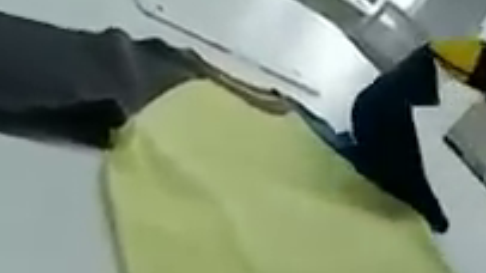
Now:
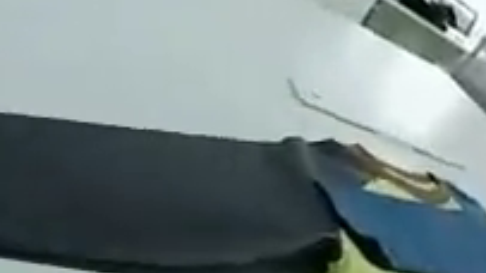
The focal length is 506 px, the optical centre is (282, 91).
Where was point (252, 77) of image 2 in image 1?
out of view
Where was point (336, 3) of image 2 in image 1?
out of view
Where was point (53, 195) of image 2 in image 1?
out of view
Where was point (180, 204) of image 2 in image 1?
out of view
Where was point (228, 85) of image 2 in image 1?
out of view
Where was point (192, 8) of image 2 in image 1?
out of view
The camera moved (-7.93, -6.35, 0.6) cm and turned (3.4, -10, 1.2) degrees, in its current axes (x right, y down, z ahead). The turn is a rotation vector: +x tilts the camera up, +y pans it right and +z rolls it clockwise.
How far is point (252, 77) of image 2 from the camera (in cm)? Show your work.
Same point in image 1: out of view, so can't triangulate
Depth by eye ≈ 52.3 cm
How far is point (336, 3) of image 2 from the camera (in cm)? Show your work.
Same point in image 1: out of view, so can't triangulate
Depth by eye ≈ 256.3 cm
